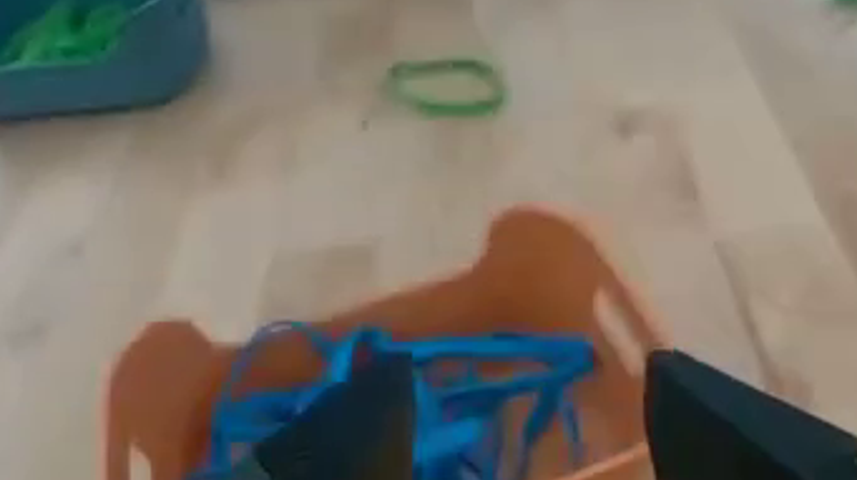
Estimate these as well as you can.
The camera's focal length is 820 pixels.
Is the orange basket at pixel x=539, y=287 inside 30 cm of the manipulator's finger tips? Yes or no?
Yes.

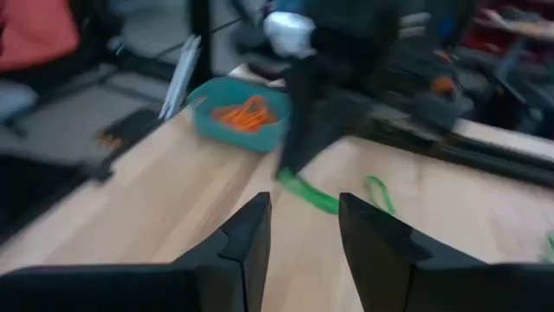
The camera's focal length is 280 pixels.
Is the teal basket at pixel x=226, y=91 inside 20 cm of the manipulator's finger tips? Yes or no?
No.

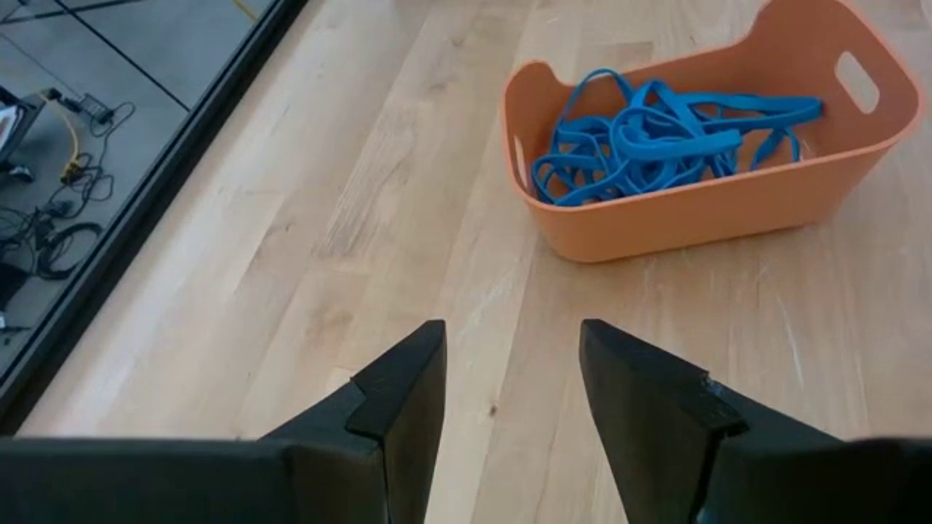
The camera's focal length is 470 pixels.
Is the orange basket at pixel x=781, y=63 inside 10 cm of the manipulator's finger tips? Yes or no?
No.

